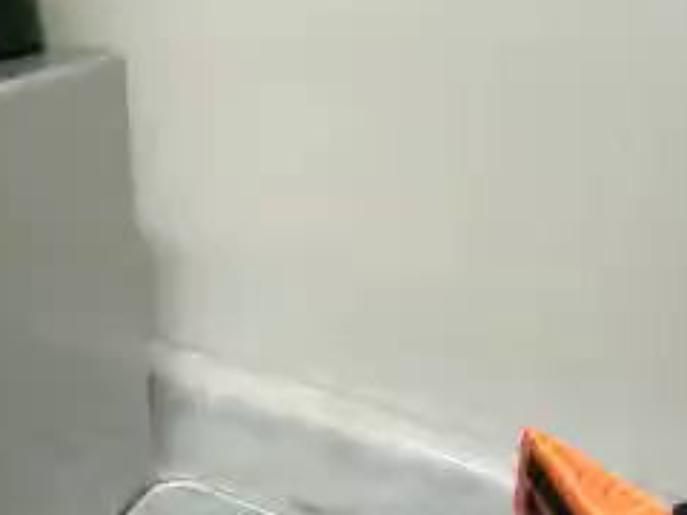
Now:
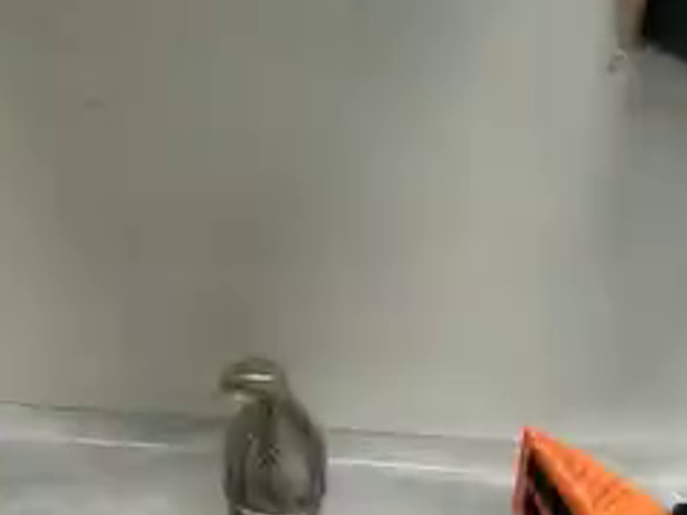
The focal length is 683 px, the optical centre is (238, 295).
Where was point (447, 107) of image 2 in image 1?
out of view
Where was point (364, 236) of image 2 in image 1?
out of view
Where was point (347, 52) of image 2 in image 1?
out of view
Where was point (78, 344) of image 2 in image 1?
out of view
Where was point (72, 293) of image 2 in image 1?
out of view
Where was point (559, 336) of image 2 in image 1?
out of view
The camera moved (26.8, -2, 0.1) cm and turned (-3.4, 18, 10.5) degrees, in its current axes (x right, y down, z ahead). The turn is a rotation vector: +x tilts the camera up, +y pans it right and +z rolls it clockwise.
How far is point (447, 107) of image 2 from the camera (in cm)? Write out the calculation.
In image 1: out of view, so can't triangulate
Depth ≈ 32.4 cm
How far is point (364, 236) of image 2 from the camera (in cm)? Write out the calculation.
In image 1: out of view, so can't triangulate
Depth ≈ 36.5 cm
